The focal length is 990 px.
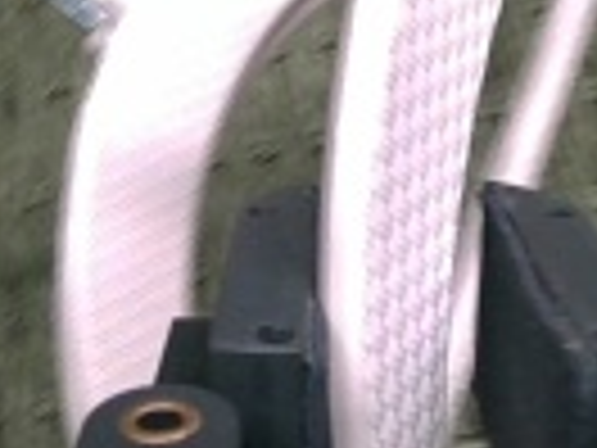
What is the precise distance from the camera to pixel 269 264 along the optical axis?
3.58 inches

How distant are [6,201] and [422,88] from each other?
0.154 metres

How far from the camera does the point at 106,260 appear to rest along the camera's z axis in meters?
0.106

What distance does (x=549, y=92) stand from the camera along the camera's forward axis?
171 mm

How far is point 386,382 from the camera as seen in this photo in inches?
3.51

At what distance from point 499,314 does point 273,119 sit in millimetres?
138

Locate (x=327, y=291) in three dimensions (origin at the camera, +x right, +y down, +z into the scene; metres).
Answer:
(0.003, 0.006, 0.087)

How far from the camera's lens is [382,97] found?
0.279 ft

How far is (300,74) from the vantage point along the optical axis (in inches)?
9.05

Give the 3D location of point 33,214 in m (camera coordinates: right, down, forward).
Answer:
(-0.059, -0.002, 0.220)

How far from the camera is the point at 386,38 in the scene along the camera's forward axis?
3.37 inches

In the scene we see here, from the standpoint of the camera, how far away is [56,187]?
222 mm

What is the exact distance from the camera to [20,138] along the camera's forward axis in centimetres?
22.7

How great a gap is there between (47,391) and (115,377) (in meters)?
0.107

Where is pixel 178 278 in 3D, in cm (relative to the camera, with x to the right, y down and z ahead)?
(-1.4, 0.6, 11.2)
